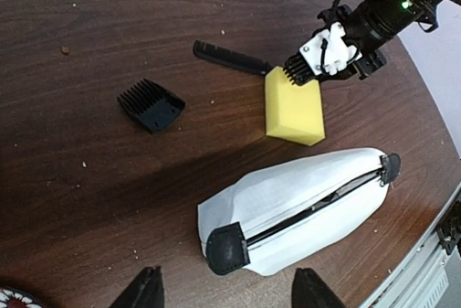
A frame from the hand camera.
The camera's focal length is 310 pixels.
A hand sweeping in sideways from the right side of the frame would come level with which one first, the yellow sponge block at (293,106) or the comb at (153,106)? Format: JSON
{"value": "the yellow sponge block"}
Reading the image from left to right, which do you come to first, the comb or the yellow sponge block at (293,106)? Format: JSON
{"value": "the comb"}
